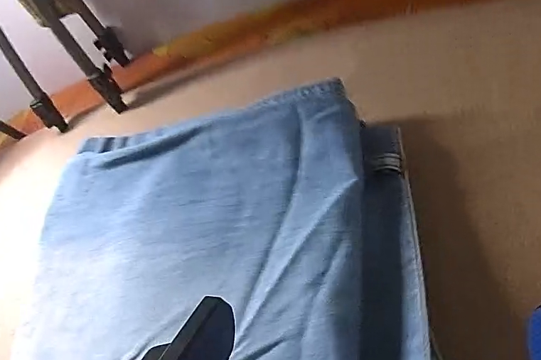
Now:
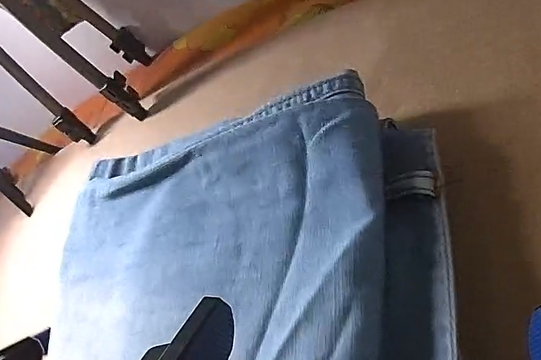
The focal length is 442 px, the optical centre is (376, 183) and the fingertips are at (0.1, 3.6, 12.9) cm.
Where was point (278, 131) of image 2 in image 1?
[279, 115]
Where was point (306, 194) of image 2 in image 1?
[301, 164]
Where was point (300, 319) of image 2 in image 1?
[298, 249]
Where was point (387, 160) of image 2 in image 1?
[363, 146]
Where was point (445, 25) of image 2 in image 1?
[408, 55]
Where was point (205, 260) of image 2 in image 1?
[207, 213]
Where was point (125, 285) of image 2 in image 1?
[121, 238]
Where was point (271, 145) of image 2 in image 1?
[272, 126]
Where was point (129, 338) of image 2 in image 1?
[125, 283]
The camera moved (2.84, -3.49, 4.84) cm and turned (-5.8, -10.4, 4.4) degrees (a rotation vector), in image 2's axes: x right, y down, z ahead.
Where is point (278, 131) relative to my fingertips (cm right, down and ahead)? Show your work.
Same point in image 1: (279, 115)
Lens distortion: small
Without the rotation = (279, 115) rotated by (5.8, 10.4, -4.4) degrees = (353, 75)
Parallax in x = 353 - 278 = 75 px
Pixels from centre = 353 - 376 = -23 px
Depth = (focal length * move right - pixels from centre * move ahead) / parallax = (442 * 2.84 - (-23) * 4.84) / 75 = (1255.28 - (-111.32)) / 75 = 1366.6 / 75 = 18.2 cm
Right of the camera = (x - centre x) * depth / focal length = (278 - 376) * 18.2 / 442 = -4.0 cm
Down from the camera = (y - centre y) * depth / focal length = (131 - 183) * 18.2 / 442 = -2.1 cm
From the fingertips = (right, down, depth) - fingertips = (-4.0, -2.1, 18.2) - (0.1, 3.6, 12.9) = (-4.1, -5.7, 5.3) cm
Is that point where the fingertips would close? no
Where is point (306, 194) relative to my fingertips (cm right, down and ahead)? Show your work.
Same point in image 1: (301, 164)
Lens distortion: small
Without the rotation = (301, 164) rotated by (5.8, 10.4, -4.4) degrees = (379, 122)
Parallax in x = 379 - 306 = 73 px
Pixels from centre = 379 - 376 = 3 px
Depth = (focal length * move right - pixels from centre * move ahead) / parallax = (442 * 2.84 - 3 * 4.84) / 73 = (1255.28 - 14.52) / 73 = 1240.76 / 73 = 17.0 cm
Right of the camera = (x - centre x) * depth / focal length = (306 - 376) * 17.0 / 442 = -2.7 cm
Down from the camera = (y - centre y) * depth / focal length = (194 - 183) * 17.0 / 442 = 0.4 cm
From the fingertips = (right, down, depth) - fingertips = (-2.7, 0.4, 17.0) - (0.1, 3.6, 12.9) = (-2.8, -3.2, 4.1) cm
Is that point where the fingertips would close? no
